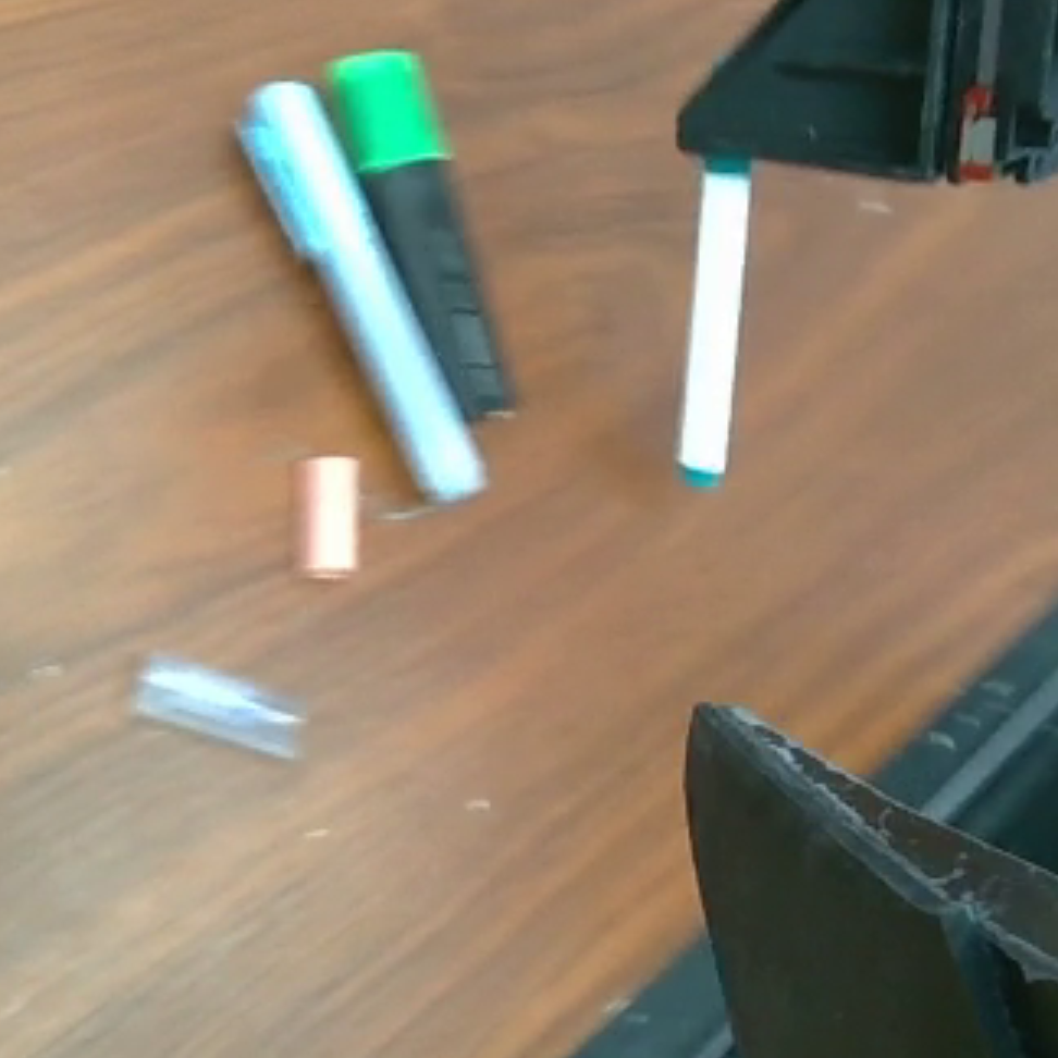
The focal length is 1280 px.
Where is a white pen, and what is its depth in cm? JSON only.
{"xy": [726, 184], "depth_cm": 34.0}
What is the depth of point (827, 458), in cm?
43.8
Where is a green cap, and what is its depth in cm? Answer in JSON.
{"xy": [393, 128], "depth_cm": 35.0}
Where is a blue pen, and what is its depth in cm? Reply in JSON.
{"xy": [282, 128], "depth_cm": 32.9}
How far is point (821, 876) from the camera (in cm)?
10.3
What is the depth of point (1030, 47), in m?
0.251
